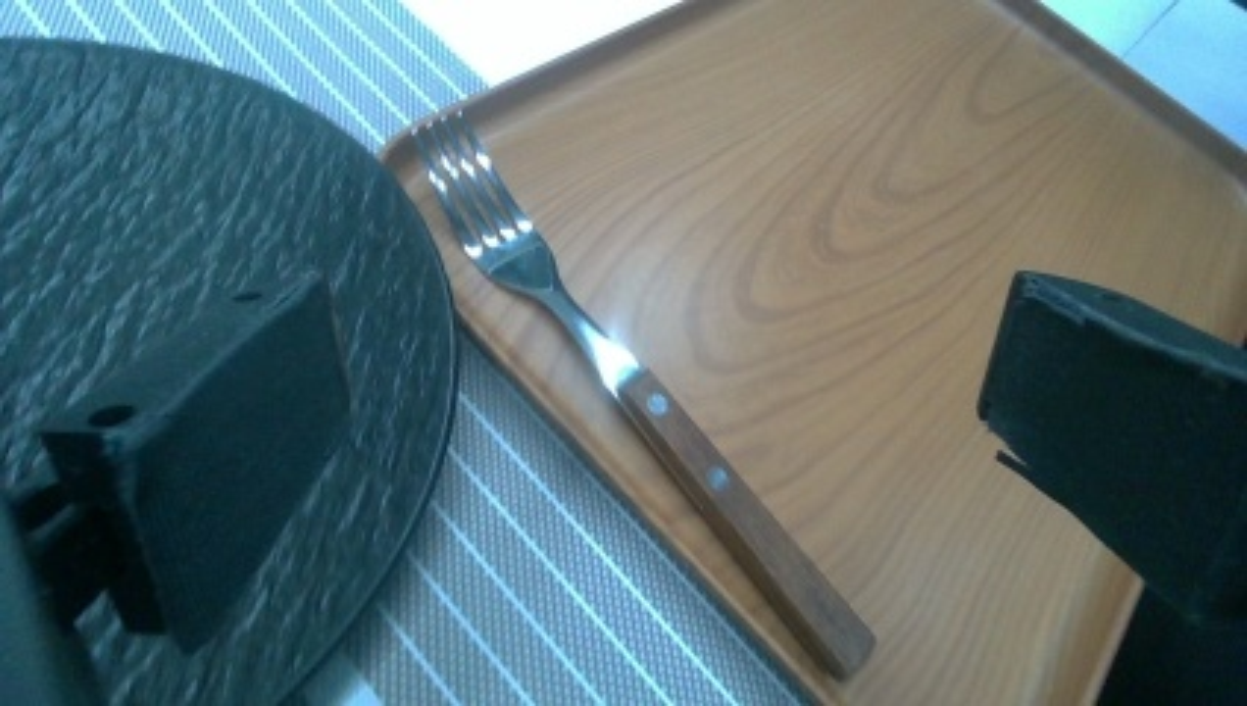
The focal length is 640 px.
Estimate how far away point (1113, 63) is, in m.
0.350
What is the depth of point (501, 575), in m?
0.168
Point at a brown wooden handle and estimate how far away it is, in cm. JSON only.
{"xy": [824, 625], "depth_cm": 16.9}
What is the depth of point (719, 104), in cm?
26.6
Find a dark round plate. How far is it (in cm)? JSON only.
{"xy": [189, 189], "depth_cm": 18.4}
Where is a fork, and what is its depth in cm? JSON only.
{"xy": [492, 225], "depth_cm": 21.1}
